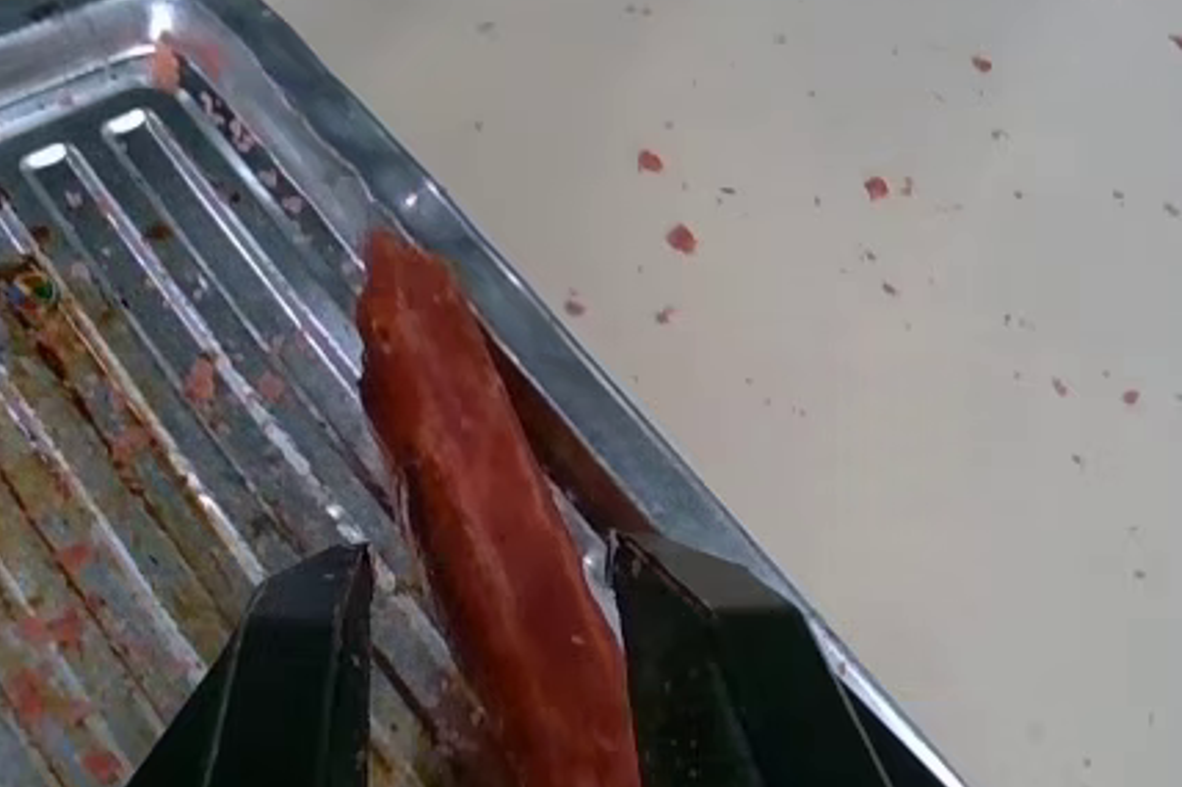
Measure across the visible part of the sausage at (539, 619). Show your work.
Physical span ≈ 1.8 cm
Opposite edges: (453, 651), (596, 599)
Span in pixels = √((596 - 453)² + (651 - 599)²) = 152 px
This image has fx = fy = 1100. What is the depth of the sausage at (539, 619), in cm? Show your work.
Depth = focal length · physical span / span in pixels = 1100 · 1.8 / 152 = 13.0 cm
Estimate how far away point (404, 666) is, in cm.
13.0
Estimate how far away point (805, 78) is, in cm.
18.7
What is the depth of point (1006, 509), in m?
0.152
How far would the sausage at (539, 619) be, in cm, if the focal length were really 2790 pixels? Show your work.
Depth = focal length · physical span / span in pixels = 2790 · 1.8 / 152 = 33.0 cm
